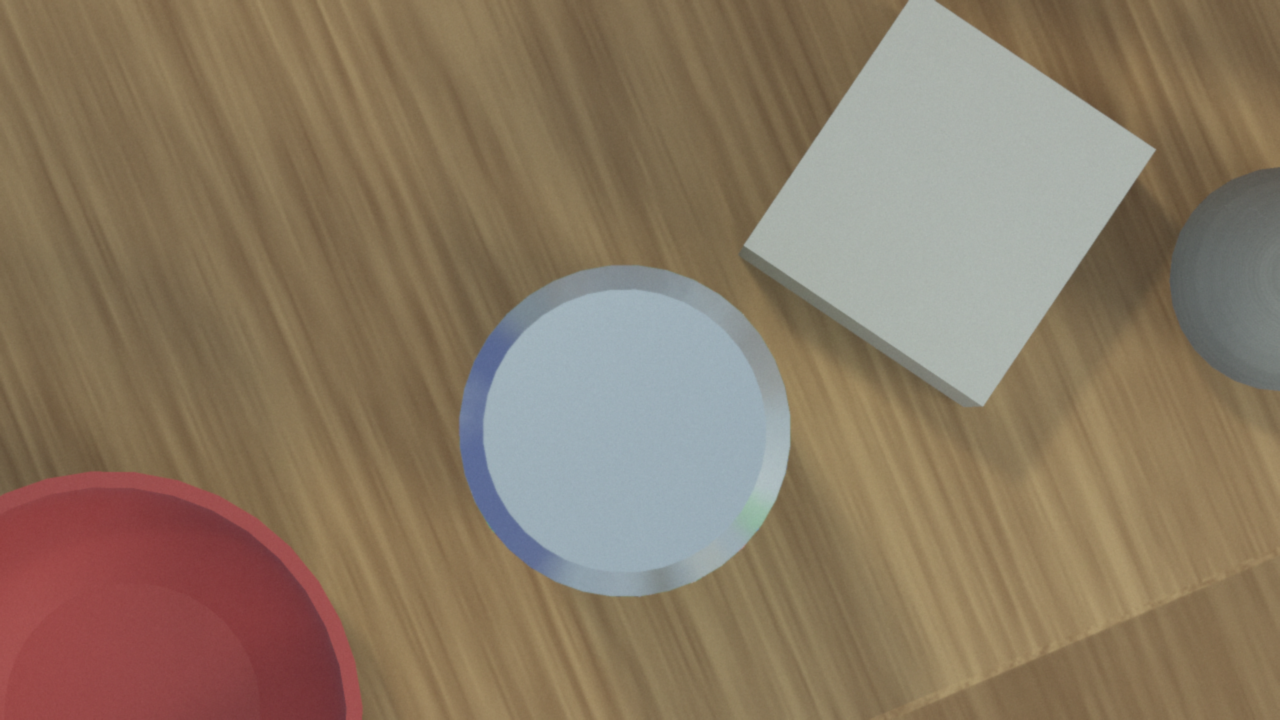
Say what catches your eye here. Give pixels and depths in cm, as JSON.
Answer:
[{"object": "can", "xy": [624, 430], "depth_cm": 55.7}]

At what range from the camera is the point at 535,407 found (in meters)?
0.557

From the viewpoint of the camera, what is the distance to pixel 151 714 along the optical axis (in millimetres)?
687

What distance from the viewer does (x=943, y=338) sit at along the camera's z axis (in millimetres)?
652

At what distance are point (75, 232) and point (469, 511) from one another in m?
0.095

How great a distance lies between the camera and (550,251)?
69.2 centimetres

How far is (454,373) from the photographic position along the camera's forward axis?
692 mm

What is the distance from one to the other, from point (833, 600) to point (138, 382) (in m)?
0.143

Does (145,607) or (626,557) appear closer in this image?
(626,557)

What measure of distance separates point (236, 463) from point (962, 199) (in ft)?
0.502

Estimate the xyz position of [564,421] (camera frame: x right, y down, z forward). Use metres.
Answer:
(-0.012, 0.010, 0.557)

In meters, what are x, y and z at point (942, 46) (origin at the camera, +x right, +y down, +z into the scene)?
(0.056, -0.058, 0.653)

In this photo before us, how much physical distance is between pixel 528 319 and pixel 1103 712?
827mm

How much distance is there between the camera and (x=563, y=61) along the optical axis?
693mm

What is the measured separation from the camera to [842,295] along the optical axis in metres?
0.652

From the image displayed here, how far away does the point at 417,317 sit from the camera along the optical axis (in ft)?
2.270
